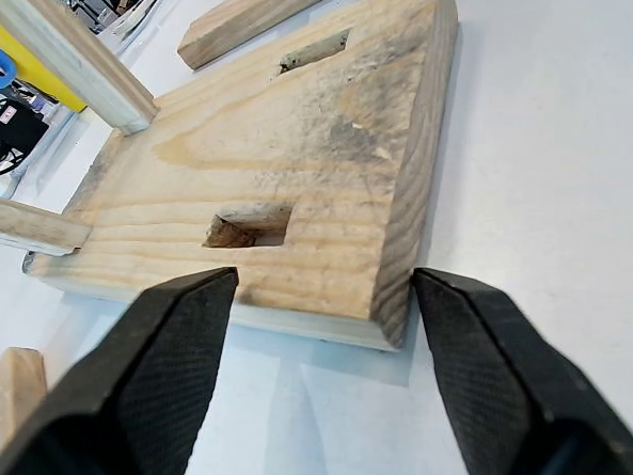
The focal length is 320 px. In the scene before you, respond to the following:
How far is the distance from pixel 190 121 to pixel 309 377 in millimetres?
166

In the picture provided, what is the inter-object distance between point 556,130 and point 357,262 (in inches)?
3.15

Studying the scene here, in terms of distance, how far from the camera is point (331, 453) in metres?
0.09

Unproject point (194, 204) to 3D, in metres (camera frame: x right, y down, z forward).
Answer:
(-0.055, -0.015, 0.149)

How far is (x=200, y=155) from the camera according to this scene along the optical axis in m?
0.17

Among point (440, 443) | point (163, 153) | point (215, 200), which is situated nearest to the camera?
point (440, 443)

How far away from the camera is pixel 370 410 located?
3.55 inches

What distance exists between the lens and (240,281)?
0.343 feet

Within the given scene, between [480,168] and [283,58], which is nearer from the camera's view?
[480,168]

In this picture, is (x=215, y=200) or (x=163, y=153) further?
(x=163, y=153)

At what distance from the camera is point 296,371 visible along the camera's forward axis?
0.11 meters

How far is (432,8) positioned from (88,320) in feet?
0.78

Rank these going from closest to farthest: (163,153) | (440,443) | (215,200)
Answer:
(440,443)
(215,200)
(163,153)

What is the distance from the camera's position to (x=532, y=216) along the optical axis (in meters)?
0.10

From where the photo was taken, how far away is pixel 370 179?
10.2 cm

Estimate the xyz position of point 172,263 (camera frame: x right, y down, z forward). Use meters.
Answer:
(-0.058, 0.010, 0.130)

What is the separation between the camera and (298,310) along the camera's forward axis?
3.68 inches

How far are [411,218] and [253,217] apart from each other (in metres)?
0.06

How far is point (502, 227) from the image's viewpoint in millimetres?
100

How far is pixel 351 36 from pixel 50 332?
0.25m

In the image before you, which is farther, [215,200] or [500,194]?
[215,200]

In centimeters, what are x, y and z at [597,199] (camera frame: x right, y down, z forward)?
(7.9, -1.1, 9.1)

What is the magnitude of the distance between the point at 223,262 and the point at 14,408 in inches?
5.43
